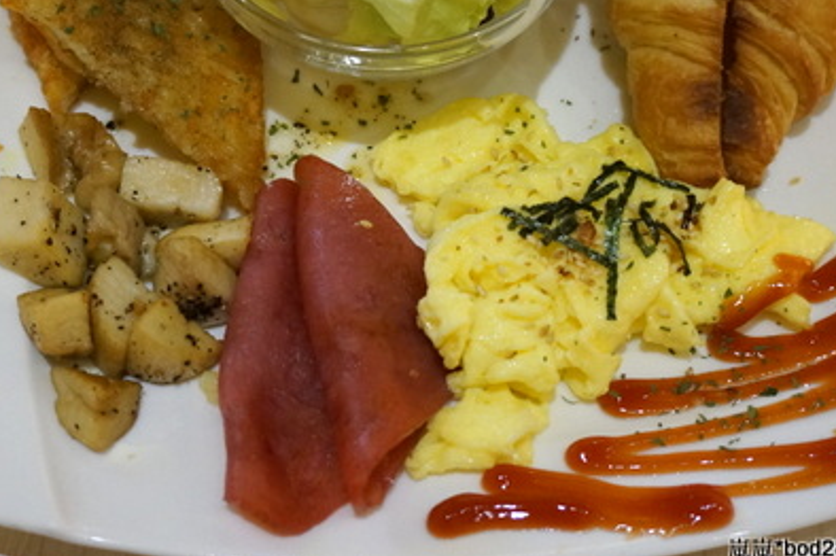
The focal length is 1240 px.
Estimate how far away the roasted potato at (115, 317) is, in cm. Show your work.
Edge pixels: (125, 262), (98, 367)
Actual size ≈ 2.8 cm
Size in the image = √((125 − 98)² + (367 − 262)²) = 108 px
Depth = focal length × actual size / size in the image = 1240 × 2.8 / 108 = 32.1 cm
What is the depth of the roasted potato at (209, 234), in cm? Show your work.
Edge pixels: (171, 231), (240, 264)
Actual size ≈ 2.0 cm
Size in the image = √((240 − 171)² + (264 − 231)²) = 76 px
Depth = focal length × actual size / size in the image = 1240 × 2.0 / 76 = 32.6 cm
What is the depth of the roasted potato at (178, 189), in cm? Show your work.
Edge pixels: (120, 181), (223, 202)
Actual size ≈ 2.8 cm
Size in the image = √((223 − 120)² + (202 − 181)²) = 105 px
Depth = focal length × actual size / size in the image = 1240 × 2.8 / 105 = 33.1 cm
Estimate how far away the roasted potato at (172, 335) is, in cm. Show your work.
Edge pixels: (127, 343), (220, 343)
Actual size ≈ 2.4 cm
Size in the image = 220 − 127 = 93 px
Depth = focal length × actual size / size in the image = 1240 × 2.4 / 93 = 32.0 cm
